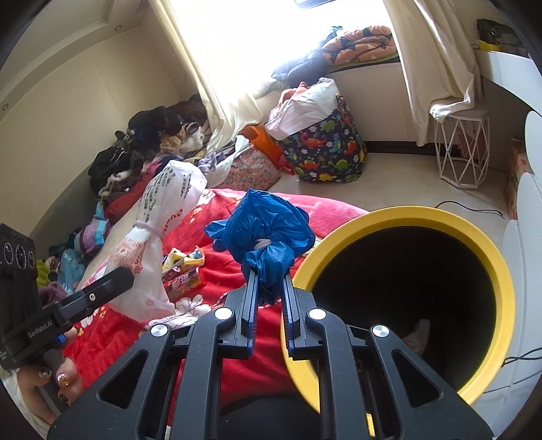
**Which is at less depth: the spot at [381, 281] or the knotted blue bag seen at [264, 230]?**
knotted blue bag seen at [264, 230]

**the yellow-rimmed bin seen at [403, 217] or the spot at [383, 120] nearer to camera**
yellow-rimmed bin seen at [403, 217]

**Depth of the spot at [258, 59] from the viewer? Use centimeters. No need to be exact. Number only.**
146

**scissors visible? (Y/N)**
N.

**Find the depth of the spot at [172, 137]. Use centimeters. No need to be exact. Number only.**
154

